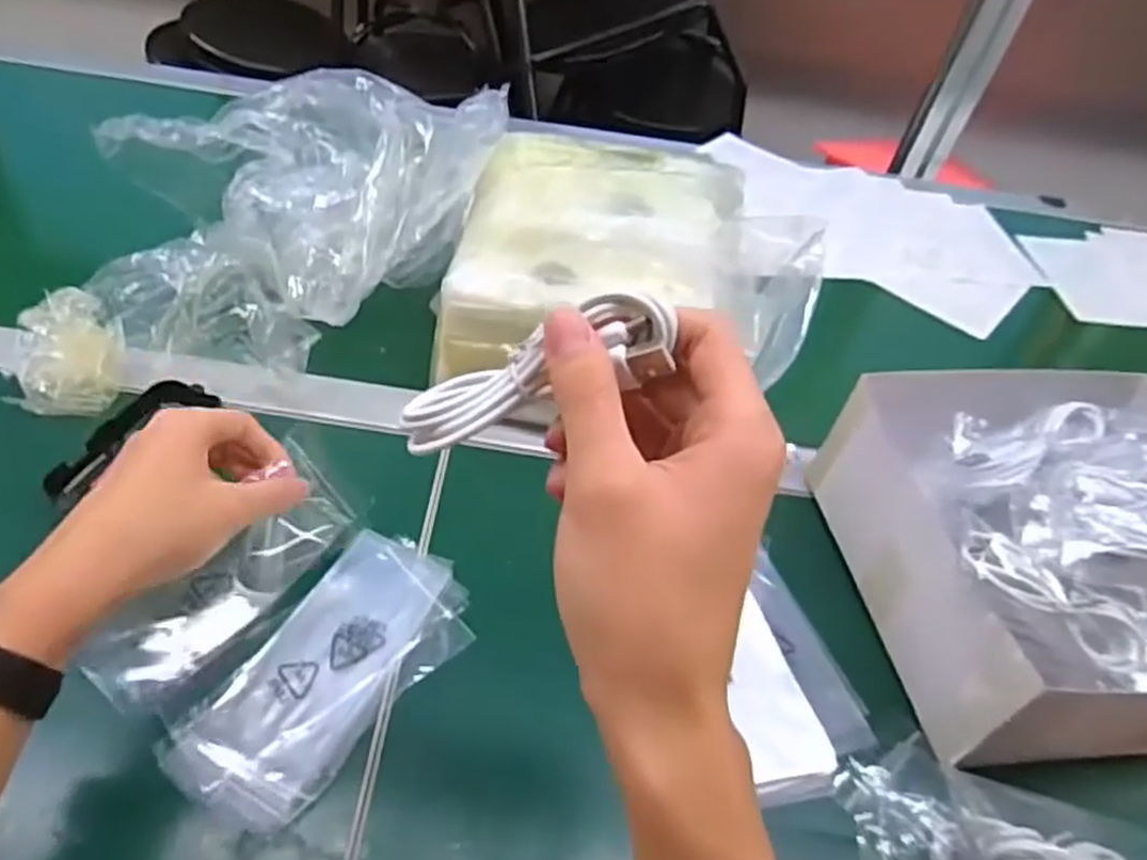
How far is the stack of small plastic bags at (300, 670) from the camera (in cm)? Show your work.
Endpoints: (443, 560), (204, 807)
Real size ~ 18.3 cm
Size in pixels = sqrt((443 - 204)**2 + (807 - 560)**2) = 344 px
Focal length ~ 800 px
Distance = focal length * real size / size in pixels = 800 * 18.3 / 344 = 42.6 cm
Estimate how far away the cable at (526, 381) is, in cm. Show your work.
Endpoints: (402, 413), (677, 322)
Real size ~ 9.5 cm
Size in pixels = sqrt((677 - 402)**2 + (413 - 322)**2) = 290 px
Distance = focal length * real size / size in pixels = 800 * 9.5 / 290 = 26.2 cm
